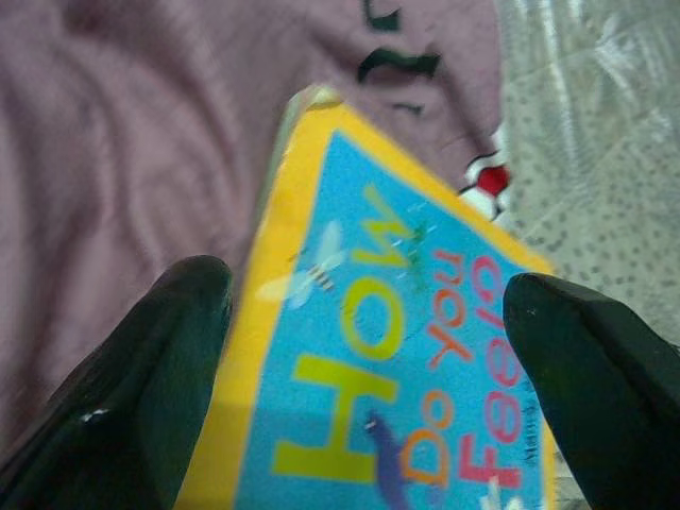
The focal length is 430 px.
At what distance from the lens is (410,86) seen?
224 millimetres

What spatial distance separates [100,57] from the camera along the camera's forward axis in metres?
0.130

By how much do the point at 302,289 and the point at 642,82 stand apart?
1.613 ft

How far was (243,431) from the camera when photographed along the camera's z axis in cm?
11.7

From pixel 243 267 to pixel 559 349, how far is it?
8.8 cm

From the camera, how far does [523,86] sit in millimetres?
331

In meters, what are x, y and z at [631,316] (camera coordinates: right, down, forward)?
(0.049, 0.011, 0.072)

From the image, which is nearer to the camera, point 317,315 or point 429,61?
point 317,315

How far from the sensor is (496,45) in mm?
267

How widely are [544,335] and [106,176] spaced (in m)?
0.125

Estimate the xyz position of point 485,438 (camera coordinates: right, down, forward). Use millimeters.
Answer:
(59, 75, 174)

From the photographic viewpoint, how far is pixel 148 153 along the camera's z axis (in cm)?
13.3

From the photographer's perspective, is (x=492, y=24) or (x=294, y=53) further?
(x=492, y=24)

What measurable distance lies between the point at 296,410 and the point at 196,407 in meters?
0.052

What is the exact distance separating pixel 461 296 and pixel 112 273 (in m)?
0.136

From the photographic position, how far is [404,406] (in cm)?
15.4

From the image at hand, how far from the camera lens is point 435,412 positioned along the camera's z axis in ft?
0.532

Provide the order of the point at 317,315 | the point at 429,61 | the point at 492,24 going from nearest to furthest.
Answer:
the point at 317,315 → the point at 429,61 → the point at 492,24

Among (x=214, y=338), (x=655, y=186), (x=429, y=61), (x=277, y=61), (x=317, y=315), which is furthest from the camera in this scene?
(x=655, y=186)

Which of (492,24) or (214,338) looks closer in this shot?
(214,338)

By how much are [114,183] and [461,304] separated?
14.0cm

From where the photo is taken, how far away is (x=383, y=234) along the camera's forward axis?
0.167 meters

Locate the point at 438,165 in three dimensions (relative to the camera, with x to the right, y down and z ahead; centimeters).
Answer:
(5.0, -4.5, 22.0)
